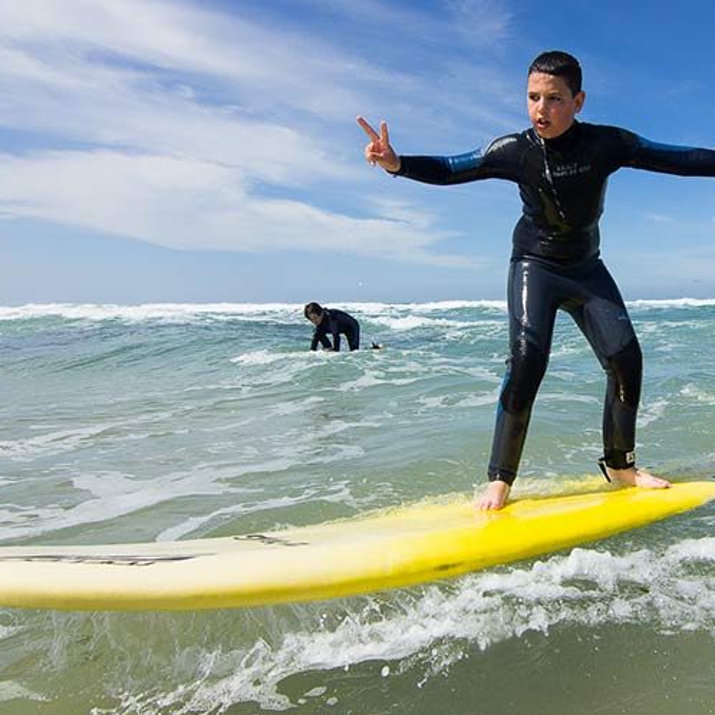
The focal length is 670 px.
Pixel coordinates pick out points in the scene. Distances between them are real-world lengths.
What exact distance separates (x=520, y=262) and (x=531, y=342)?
18.3 inches

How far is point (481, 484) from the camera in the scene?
429cm

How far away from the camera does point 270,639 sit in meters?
2.41

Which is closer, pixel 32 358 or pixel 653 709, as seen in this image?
pixel 653 709

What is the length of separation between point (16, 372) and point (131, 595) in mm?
11913

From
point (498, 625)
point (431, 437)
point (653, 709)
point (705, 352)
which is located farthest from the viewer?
point (705, 352)

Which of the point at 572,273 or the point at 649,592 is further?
the point at 572,273

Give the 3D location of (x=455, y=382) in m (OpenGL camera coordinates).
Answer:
(1.36, -0.35, -9.30)

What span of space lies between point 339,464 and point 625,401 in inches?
90.0

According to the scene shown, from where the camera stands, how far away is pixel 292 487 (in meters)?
4.47

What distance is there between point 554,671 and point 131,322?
27503 millimetres

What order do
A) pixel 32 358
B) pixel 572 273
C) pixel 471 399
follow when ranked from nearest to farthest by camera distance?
1. pixel 572 273
2. pixel 471 399
3. pixel 32 358

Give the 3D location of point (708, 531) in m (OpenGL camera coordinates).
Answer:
(1.64, -0.82, -3.11)

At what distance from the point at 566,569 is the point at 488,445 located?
265 centimetres

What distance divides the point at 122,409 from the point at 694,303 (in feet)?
116

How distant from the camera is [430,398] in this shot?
26.3 ft

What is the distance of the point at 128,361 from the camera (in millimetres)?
14124

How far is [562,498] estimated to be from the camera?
336cm

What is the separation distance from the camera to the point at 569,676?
2.05 meters

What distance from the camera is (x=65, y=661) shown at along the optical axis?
2.33m

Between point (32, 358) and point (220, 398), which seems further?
point (32, 358)

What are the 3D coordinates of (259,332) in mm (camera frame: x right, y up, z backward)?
(-3077, 785, -21225)

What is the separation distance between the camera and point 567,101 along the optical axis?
2938 millimetres
